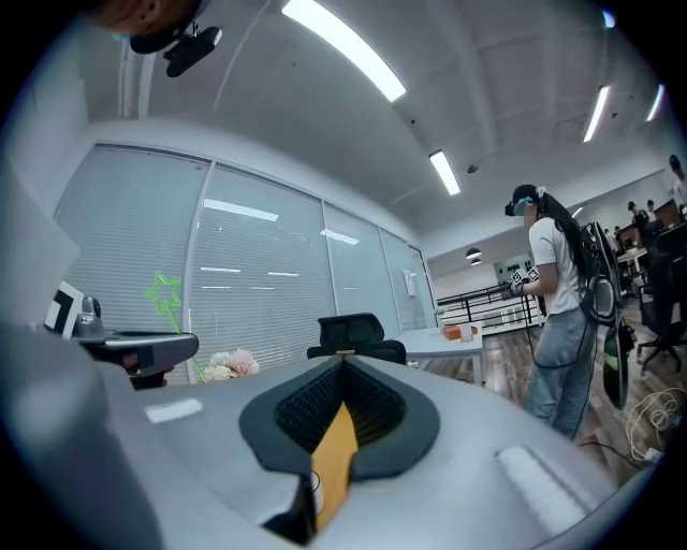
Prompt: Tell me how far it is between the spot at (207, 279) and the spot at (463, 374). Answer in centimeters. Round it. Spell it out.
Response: Three hundred two centimetres.

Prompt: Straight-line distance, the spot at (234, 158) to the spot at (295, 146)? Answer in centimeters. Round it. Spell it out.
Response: Ninety-one centimetres.

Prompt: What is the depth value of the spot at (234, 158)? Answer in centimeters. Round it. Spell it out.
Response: One hundred nine centimetres.

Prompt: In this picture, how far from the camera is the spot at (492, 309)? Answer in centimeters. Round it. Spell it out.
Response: Three hundred twenty-one centimetres.

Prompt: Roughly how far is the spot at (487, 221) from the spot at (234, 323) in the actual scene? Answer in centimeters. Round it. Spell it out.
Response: Four hundred seventy-four centimetres.

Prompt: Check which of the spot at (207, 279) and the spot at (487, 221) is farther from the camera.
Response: The spot at (487, 221).

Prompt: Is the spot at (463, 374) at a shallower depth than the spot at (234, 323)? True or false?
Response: False.

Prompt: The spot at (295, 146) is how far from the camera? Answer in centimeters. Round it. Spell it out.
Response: One hundred sixty-nine centimetres.

